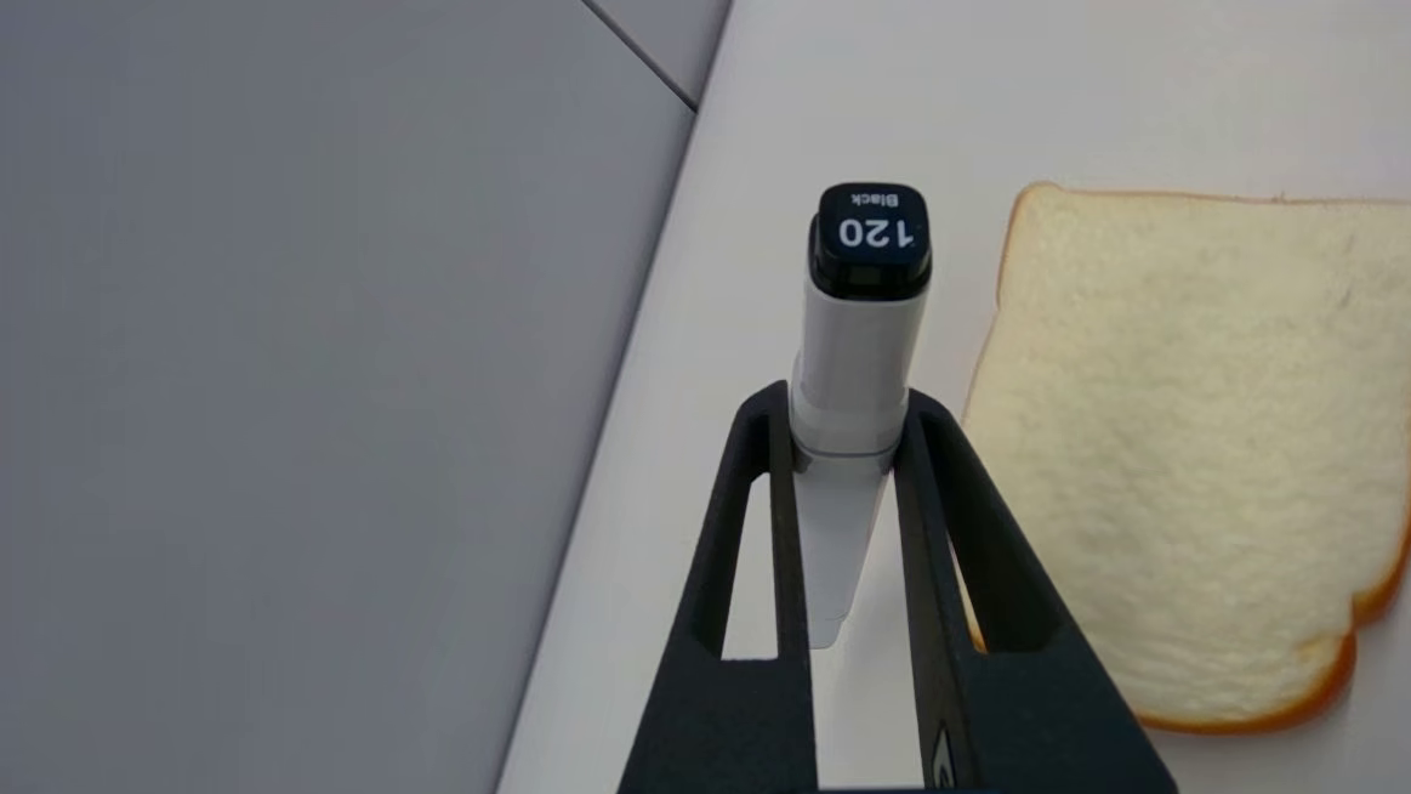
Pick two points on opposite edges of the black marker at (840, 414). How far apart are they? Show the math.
Physical size ≈ 1.7 cm
Edge pixels: (787, 407), (903, 423)
Apparent size = √((903 - 787)² + (423 - 407)²) = 117 px
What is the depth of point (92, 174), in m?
0.188
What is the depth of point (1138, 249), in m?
0.208
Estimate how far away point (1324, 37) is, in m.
0.219
